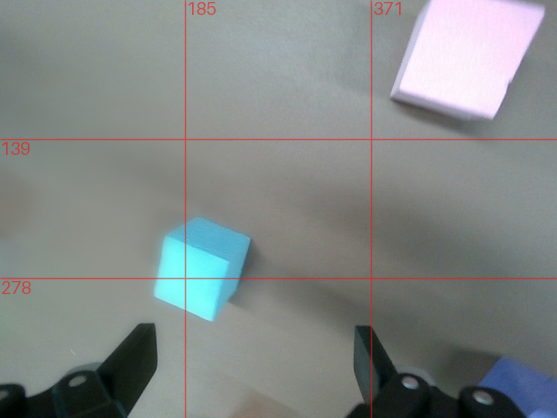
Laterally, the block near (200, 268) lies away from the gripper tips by 5.6 cm to the left.
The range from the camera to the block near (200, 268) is 28.6 cm.
